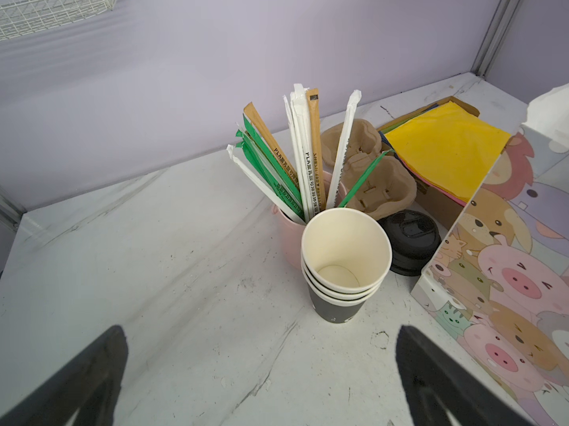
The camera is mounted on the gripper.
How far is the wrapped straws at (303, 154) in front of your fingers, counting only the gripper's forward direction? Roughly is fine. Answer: roughly 27 centimetres
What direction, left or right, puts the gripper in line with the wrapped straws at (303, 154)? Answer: right
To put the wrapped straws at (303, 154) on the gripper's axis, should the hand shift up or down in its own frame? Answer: down
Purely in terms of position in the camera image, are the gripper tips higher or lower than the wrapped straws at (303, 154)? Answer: lower
